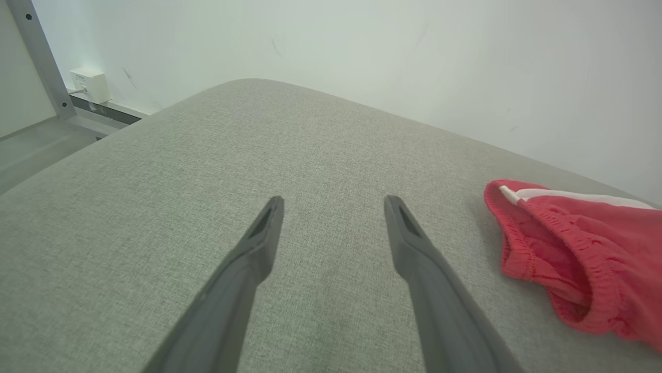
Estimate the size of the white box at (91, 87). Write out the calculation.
Physical size ≈ 10.9 cm
Edge pixels: (85, 68), (96, 103)
Size in pixels = √((96 − 85)² + (103 − 68)²) = 37 px
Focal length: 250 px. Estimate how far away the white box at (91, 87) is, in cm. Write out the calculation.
Distance from the camera = focal length × physical size ÷ size in pixels = 250 × 10.9 ÷ 37 = 73.6 cm
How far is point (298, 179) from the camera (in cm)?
24.3
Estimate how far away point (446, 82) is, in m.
0.543
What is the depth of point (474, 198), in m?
0.266
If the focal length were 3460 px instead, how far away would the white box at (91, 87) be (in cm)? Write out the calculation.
Distance from the camera = focal length × physical size ÷ size in pixels = 3460 × 10.9 ÷ 37 = 1019.3 cm
